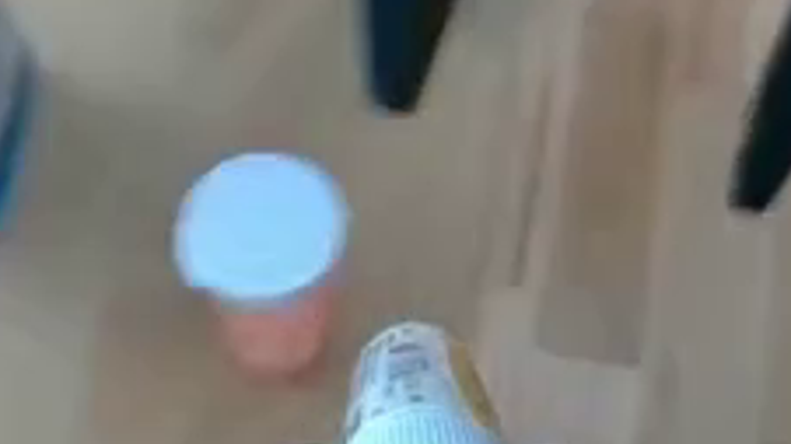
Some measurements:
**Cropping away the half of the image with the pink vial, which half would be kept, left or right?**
right

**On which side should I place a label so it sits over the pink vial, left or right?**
left

